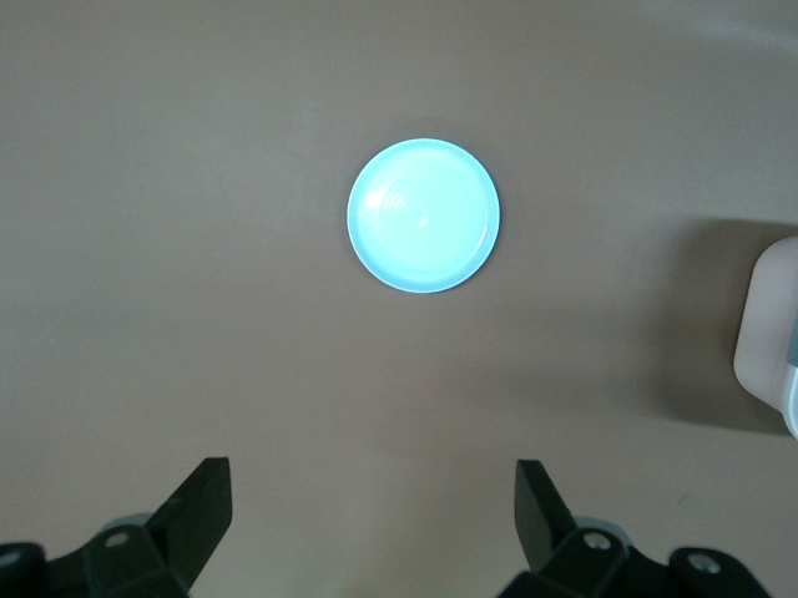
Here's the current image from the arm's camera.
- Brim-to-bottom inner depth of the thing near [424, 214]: 14mm
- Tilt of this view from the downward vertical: 9 degrees
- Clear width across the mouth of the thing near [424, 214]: 173mm
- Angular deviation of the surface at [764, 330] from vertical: 8 degrees
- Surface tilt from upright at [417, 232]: 87 degrees
